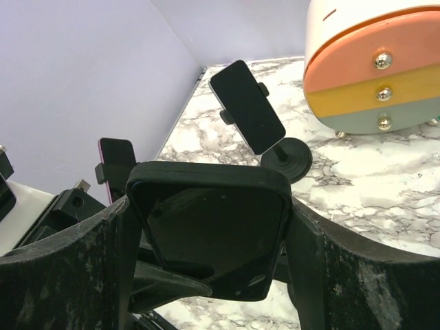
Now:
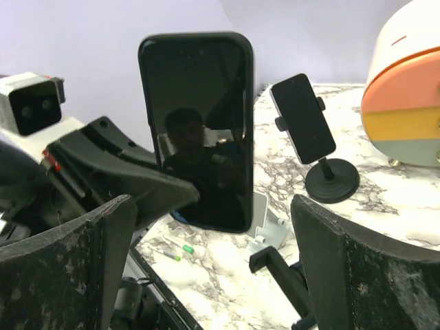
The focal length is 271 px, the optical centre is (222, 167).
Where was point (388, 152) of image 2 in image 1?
[334, 126]
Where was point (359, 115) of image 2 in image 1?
[301, 90]
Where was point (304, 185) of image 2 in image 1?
hidden
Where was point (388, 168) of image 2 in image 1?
[336, 139]
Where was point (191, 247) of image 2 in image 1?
hidden
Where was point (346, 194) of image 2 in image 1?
[302, 173]
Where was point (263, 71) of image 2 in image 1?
[199, 54]
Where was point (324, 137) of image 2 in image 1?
[273, 124]
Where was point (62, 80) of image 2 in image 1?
moved
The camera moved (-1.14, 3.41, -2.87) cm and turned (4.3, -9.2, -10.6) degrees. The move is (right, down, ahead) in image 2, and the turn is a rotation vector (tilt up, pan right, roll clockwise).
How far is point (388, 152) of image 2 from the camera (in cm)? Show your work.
Same point in image 1: (334, 126)
Lens distortion: small
With the camera's turn undone = (334, 126) rotated by (-4.3, 9.2, 10.6) degrees = (392, 171)
Shift in y = 171 - 152 = 19 px
Pixels from centre = 171 - 167 = 4 px
Depth = (focal length * move down - pixels from centre * move ahead) / shift = (271 * 3.41 - 4 * (-2.87)) / 19 = (924.11 - (-11.48)) / 19 = 935.59 / 19 = 49.2 cm
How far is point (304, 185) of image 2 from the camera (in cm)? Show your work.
Same point in image 1: hidden, so can't triangulate
Estimated depth ≈ 61.9 cm
